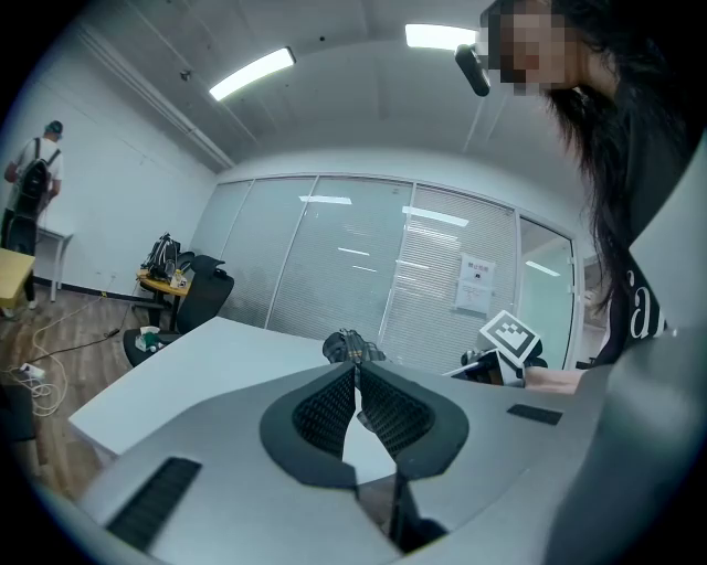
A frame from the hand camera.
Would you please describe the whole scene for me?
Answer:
This is a wide fisheye view of an office room with a wooden-look floor, white walls and glass partitions with blinds. A white table stands in front of the gripper, with a dark item at its far edge and a black office chair beyond it. A person with long dark hair leans in on the right, while another person wearing a backpack stands at the far left.
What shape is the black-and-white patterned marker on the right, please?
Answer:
Square, tilted like a diamond
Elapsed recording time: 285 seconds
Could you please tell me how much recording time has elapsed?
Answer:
The elapsed recording time is 285 seconds.
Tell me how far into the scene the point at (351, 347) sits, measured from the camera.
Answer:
Looks like 0.7 feet.
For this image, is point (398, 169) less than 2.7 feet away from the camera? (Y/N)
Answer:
N
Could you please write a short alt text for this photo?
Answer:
A fisheye view from a gripper over a white table in an office with frosted glass partitions and two people nearby.
